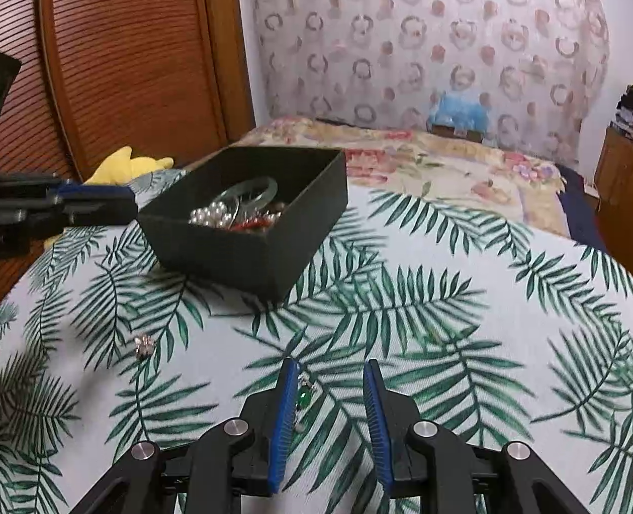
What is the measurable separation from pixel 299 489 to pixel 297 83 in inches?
90.56

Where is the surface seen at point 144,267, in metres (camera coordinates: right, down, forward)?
(-0.158, 0.006, 0.253)

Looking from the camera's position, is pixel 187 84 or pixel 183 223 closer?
pixel 183 223

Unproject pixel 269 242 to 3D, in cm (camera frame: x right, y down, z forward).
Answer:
(-2.6, -0.8, 17.2)

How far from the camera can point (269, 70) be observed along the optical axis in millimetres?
1978

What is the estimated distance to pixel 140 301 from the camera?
0.221 metres

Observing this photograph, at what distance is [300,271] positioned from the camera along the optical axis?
219 millimetres

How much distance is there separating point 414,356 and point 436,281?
0.210 feet

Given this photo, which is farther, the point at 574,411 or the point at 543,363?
the point at 543,363

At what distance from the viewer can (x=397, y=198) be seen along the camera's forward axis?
0.288 metres

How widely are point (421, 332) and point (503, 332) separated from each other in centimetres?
5.4

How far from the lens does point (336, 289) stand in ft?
0.679

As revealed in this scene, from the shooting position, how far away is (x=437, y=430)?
2.77 inches

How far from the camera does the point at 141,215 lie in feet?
0.690

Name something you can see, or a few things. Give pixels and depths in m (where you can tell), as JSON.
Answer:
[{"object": "box", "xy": [252, 251], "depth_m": 0.178}, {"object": "louvred wooden door", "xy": [131, 55]}, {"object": "green gem earring", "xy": [303, 399]}]

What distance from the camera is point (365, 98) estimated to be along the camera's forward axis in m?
1.855

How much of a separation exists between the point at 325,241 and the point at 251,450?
0.195m

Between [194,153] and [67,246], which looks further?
[194,153]
